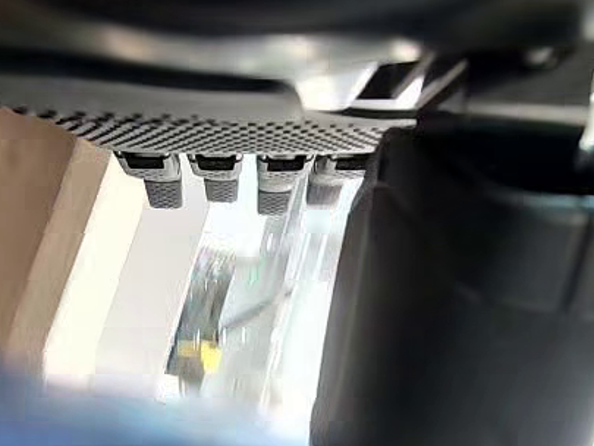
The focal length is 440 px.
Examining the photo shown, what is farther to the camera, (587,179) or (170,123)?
(170,123)

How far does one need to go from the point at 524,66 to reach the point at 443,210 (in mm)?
18

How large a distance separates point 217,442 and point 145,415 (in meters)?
0.020

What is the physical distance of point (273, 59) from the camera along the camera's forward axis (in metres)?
0.050

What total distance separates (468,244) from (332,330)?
2.7 centimetres

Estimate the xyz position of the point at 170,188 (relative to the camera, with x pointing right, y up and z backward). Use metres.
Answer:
(-0.042, 0.012, -0.145)

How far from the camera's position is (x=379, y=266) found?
2.11 inches

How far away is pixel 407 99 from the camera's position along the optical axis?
0.065 m

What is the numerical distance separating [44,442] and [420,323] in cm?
9.5

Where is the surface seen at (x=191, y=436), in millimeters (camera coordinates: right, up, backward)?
(-27, -55, -105)

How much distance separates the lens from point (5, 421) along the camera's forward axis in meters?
0.092

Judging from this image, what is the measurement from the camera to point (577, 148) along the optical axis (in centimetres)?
4.9

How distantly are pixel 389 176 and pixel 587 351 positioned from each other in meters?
0.028

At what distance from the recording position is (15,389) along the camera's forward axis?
0.330 feet

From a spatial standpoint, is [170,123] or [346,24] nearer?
[346,24]

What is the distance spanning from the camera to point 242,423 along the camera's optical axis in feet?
0.367

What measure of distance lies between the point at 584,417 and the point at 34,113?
79 millimetres

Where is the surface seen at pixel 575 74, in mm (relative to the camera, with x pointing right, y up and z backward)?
(28, 15, -50)

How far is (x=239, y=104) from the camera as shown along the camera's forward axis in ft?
0.195

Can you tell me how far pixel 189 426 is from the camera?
0.353 ft
